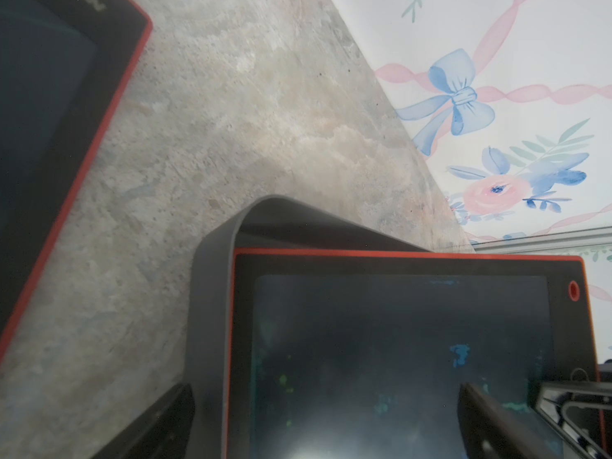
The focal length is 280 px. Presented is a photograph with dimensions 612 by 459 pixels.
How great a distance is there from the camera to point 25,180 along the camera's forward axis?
9.4 cm

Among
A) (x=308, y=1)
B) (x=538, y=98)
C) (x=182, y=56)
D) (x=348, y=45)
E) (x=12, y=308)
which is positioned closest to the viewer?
(x=12, y=308)

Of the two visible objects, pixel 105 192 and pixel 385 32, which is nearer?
pixel 105 192

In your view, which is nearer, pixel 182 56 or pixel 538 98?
pixel 182 56

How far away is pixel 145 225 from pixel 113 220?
0.01m

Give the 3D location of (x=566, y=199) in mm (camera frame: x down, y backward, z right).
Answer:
(-57, -521, 529)

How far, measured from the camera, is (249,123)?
0.556 feet

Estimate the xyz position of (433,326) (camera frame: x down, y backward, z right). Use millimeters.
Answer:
(51, -150, 72)

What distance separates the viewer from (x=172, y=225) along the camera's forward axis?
127 mm

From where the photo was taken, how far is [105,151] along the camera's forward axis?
11.2cm

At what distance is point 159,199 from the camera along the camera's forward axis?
0.12 m

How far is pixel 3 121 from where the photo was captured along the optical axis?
0.09 m

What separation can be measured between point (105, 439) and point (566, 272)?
26.6 cm

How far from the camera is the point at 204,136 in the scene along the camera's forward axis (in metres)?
0.14

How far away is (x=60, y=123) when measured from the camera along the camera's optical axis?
0.336ft

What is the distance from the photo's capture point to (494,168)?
483mm

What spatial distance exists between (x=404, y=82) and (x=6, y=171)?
0.40 metres

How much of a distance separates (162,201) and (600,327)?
2.744 feet

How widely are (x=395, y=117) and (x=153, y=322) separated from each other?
35.2cm

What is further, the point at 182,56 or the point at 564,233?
the point at 564,233

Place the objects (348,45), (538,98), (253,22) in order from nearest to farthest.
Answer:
(253,22)
(348,45)
(538,98)

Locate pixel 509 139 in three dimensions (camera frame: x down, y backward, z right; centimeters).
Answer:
(-13.5, -42.5, 32.8)

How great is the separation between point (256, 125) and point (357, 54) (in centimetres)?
19.3
